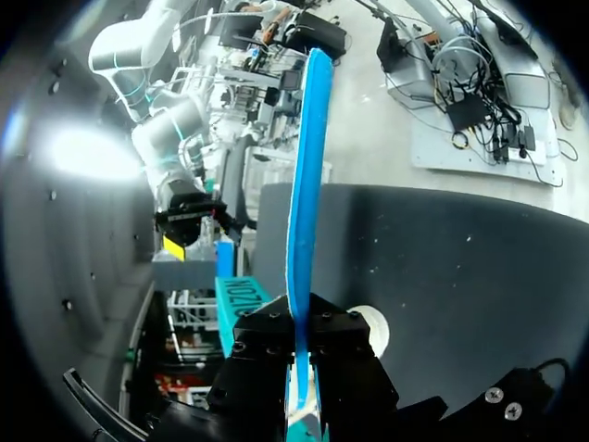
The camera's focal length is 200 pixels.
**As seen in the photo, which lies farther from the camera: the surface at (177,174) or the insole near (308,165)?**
the surface at (177,174)

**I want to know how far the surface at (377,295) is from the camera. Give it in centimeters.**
23.0 cm

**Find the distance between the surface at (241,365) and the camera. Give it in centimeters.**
6.0 cm

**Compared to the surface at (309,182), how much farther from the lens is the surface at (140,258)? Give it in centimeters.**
390.0 cm

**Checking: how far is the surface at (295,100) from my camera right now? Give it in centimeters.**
196.2 cm

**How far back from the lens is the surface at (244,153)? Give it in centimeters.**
122.4 cm

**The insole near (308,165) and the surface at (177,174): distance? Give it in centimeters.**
36.7 cm

